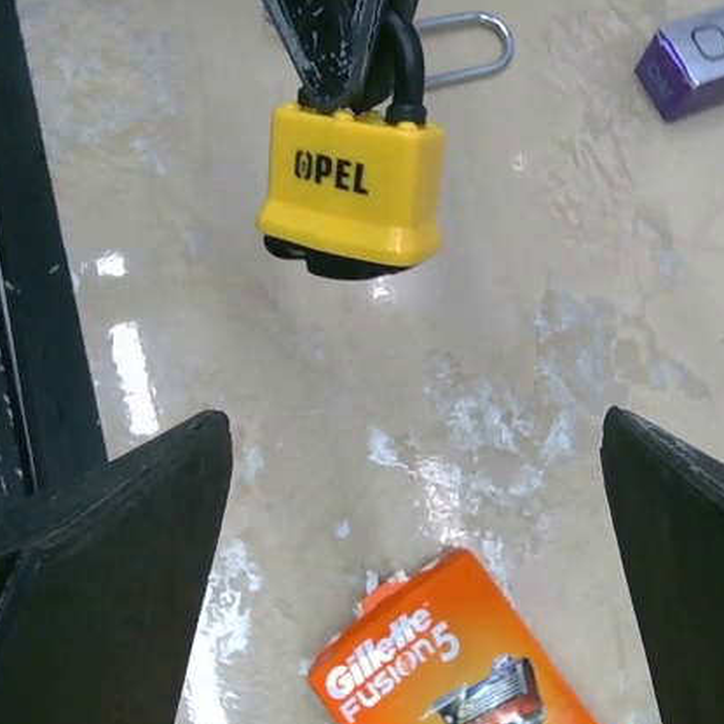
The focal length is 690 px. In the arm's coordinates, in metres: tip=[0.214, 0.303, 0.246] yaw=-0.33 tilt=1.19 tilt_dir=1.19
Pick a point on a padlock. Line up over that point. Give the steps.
Padlock: at (356, 178)
Going straight down, the gripper lands at: (364, 506)
Offset right in the image ≈ -0.014 m
Offset up in the image ≈ 0.064 m
Image right, in the arm's axes = (cos(yaw), sin(yaw)) = (cos(-0.33), sin(-0.33)) = (0.946, -0.324)
Image up, in the arm's axes = (-sin(yaw), cos(yaw)) = (0.324, 0.946)
Move = offset right · image right + offset up · image up = -0.014 · (0.946, -0.324) + 0.064 · (0.324, 0.946) = (0.007, 0.065) m
Goal = tip + move = (0.214, 0.303) + (0.007, 0.065) = (0.221, 0.368) m
Distance to move = √(0.007² + 0.065²) = 0.065 m
Lined up to begin with (within 0.02 m)? 0.065 ≥ 0.02, so no
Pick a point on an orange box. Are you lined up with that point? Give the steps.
Orange box: at (440, 670)
Going straight down, the gripper lands at: (364, 506)
Offset right in the image ≈ 0.037 m
Offset up in the image ≈ -0.078 m
Image right, in the arm's axes = (cos(yaw), sin(yaw)) = (cos(-0.33), sin(-0.33)) = (0.946, -0.324)
Image up, in the arm's axes = (-sin(yaw), cos(yaw)) = (0.324, 0.946)
Move = offset right · image right + offset up · image up = 0.037 · (0.946, -0.324) + (-0.078) · (0.324, 0.946) = (0.010, -0.086) m
Goal = tip + move = (0.214, 0.303) + (0.010, -0.086) = (0.224, 0.217) m
Distance to move = √(0.010² + (-0.086)²) = 0.087 m
Lined up (within 0.02 m)? 0.087 ≥ 0.02, so no
